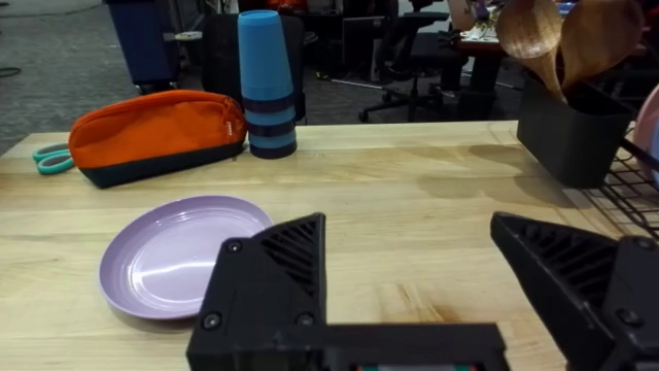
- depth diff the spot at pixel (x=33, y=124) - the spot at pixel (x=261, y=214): 83.1 inches
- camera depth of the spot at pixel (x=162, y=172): 21.4 inches
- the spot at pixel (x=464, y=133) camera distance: 25.4 inches
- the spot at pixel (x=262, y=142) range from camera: 22.3 inches
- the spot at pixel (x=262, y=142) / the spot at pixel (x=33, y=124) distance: 109.1 inches
